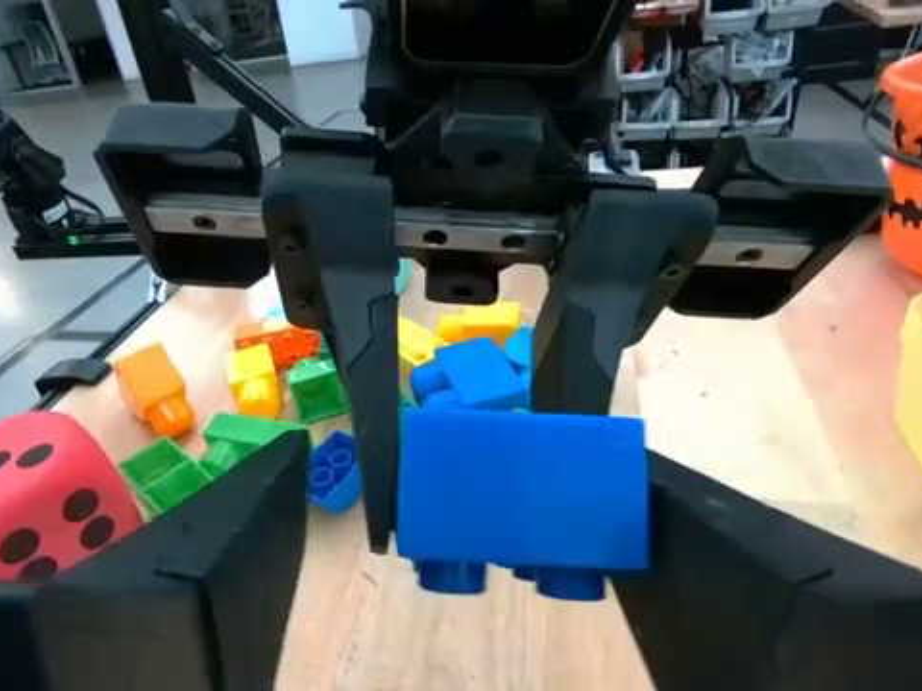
**Question:** How far is the blue brick located at column 521, row 482 from the end of the gripper fingers?
Options: 9.0 centimeters | 3.9 centimeters | 2.6 centimeters | 5.9 centimeters
**Answer:** 2.6 centimeters

